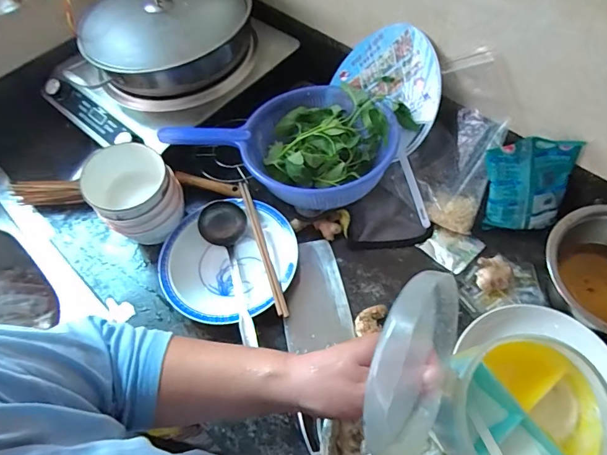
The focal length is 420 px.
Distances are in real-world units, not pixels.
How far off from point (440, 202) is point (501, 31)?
0.820ft

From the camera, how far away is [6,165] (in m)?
0.838

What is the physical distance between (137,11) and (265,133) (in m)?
0.295

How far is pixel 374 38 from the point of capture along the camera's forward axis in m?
0.680

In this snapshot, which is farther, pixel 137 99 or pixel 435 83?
pixel 137 99

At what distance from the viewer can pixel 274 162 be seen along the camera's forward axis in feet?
2.266

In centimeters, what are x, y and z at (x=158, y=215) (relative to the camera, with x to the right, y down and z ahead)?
(-20.5, -1.7, 61.0)

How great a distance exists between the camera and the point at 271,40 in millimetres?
814

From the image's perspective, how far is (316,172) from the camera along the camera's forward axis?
25.93 inches

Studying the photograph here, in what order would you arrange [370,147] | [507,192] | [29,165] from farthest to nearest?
[29,165] > [370,147] > [507,192]

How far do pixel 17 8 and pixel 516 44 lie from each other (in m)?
0.809

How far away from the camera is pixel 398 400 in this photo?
301mm

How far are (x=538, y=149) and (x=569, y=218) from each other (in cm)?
10.2

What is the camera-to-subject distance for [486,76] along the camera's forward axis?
0.585m

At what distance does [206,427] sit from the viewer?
1.813 ft

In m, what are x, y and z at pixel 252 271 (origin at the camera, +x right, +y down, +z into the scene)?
(-0.076, 0.066, 0.648)

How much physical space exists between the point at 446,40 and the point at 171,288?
1.711 feet

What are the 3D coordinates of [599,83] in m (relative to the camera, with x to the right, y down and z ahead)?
(0.353, -0.172, 0.491)

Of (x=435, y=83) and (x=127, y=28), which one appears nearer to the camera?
(x=435, y=83)

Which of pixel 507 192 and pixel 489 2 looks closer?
pixel 489 2

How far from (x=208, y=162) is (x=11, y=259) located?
17.94 inches

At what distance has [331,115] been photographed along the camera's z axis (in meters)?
0.691

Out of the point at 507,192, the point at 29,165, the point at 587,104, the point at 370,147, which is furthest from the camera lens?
the point at 29,165
